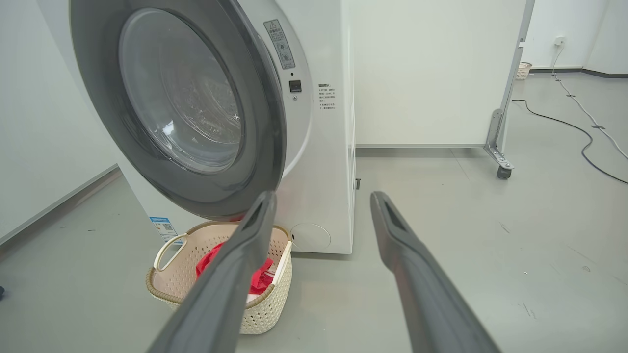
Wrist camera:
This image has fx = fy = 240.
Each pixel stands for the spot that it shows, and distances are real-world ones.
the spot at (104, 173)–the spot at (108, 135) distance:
75 cm
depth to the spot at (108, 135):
52 cm
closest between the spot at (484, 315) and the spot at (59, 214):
the spot at (484, 315)
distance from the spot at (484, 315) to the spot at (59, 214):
146 cm
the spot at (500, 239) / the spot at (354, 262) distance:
39 cm
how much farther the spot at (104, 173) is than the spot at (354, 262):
46 cm
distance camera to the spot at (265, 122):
31 cm
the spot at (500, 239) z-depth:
63 cm
